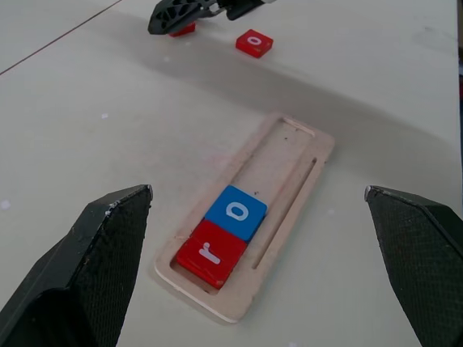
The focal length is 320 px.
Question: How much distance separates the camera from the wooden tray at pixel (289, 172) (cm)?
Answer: Roughly 22.8 cm.

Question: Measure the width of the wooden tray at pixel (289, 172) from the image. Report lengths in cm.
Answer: My estimate is 5.9 cm.

